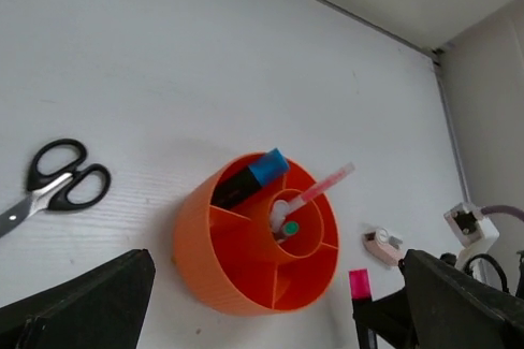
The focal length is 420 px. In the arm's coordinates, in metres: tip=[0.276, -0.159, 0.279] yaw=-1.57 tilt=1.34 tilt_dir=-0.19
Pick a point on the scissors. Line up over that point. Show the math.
Scissors: pixel (48, 190)
Spot straight below the gripper: (88, 328)
Offset right in the image ≈ -0.052 m
Offset up in the image ≈ 0.109 m
Image right, in the arm's axes = (cos(yaw), sin(yaw)) = (cos(-1.57), sin(-1.57)) = (0.001, -1.000)
Image up, in the arm's axes = (-sin(yaw), cos(yaw)) = (1.000, 0.001)
Move = offset right * image right + offset up * image up = -0.052 * (0.001, -1.000) + 0.109 * (1.000, 0.001) = (0.109, 0.052) m
Goal = tip + move = (0.276, -0.159) + (0.109, 0.052) = (0.385, -0.107) m
Length of the move = sqrt(0.109^2 + 0.052^2) = 0.121 m
Lined up before moving (within 0.02 m)? 0.121 >= 0.02, so no
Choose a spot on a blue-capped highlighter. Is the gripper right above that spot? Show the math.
Blue-capped highlighter: pixel (271, 165)
Spot straight below the gripper: (88, 328)
Offset right in the image ≈ 0.111 m
Offset up in the image ≈ 0.145 m
Image right, in the arm's axes = (cos(yaw), sin(yaw)) = (cos(-1.57), sin(-1.57)) = (0.001, -1.000)
Image up, in the arm's axes = (-sin(yaw), cos(yaw)) = (1.000, 0.001)
Move = offset right * image right + offset up * image up = 0.111 * (0.001, -1.000) + 0.145 * (1.000, 0.001) = (0.145, -0.111) m
Goal = tip + move = (0.276, -0.159) + (0.145, -0.111) = (0.421, -0.270) m
Length of the move = sqrt(0.145^2 + (-0.111)^2) = 0.183 m
Lined up (within 0.02 m)? 0.183 >= 0.02, so no
